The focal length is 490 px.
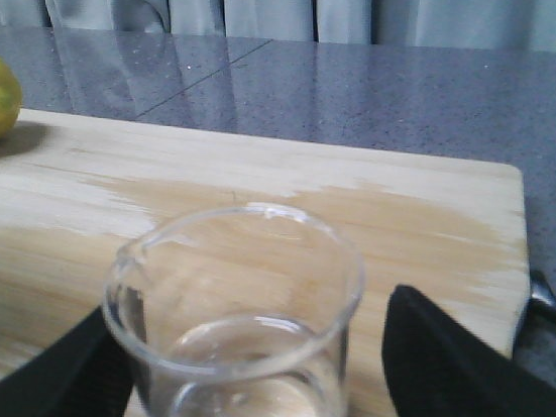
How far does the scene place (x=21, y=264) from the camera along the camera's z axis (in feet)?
0.646

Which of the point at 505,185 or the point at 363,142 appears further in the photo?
the point at 363,142

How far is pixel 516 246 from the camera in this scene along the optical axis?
19.2cm

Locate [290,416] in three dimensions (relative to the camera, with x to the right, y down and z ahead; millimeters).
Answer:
(3, 44, 107)

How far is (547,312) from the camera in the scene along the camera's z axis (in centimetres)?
17.3

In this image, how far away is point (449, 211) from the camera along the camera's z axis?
21.6 centimetres

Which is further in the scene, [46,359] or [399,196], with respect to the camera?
[399,196]

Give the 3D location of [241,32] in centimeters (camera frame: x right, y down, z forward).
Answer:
(-4.5, -21.8, 60.7)

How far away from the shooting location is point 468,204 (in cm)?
22.1

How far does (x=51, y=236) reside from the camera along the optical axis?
0.700 ft

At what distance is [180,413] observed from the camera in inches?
3.98

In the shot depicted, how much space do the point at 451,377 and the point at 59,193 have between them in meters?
0.217

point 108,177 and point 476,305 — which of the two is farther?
point 108,177

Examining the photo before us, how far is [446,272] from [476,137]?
173mm

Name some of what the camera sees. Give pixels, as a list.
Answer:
- clear glass beaker (235,325)

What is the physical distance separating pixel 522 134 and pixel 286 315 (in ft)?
0.844

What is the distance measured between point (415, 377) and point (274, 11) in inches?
21.44

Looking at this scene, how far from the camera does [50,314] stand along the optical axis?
0.171 m
